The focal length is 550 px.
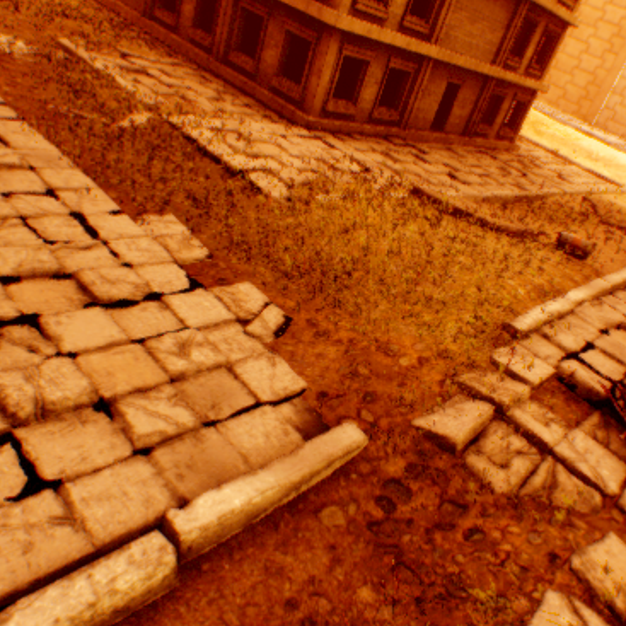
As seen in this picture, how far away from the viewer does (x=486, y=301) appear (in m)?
9.04

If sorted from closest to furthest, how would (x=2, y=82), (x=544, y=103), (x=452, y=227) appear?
(x=452, y=227) → (x=2, y=82) → (x=544, y=103)

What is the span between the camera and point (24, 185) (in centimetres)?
991

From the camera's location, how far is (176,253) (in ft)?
31.0

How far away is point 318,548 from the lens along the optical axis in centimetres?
554

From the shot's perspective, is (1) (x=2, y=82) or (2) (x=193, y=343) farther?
(1) (x=2, y=82)

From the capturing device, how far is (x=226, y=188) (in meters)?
11.8

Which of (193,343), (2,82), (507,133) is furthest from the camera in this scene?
(507,133)

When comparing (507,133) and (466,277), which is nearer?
(466,277)

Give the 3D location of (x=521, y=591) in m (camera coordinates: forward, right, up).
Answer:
(4.74, 1.92, -2.55)

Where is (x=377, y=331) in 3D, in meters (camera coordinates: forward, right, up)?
(8.46, 1.06, -0.31)

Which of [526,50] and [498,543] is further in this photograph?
[526,50]

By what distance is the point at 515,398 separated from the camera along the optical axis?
712 centimetres

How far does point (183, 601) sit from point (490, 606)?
2.63 meters

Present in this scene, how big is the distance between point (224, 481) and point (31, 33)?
16.9 m

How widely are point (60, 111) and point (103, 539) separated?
36.8ft

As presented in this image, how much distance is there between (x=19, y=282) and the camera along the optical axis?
762 cm

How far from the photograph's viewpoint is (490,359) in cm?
793

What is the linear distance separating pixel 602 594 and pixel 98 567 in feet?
14.9

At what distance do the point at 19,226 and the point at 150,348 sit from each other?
131 inches

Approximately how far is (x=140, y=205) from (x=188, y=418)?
541 cm

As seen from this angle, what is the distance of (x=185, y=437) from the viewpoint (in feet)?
20.0

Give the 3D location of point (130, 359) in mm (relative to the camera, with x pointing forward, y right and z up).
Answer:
(6908, -2154, -573)
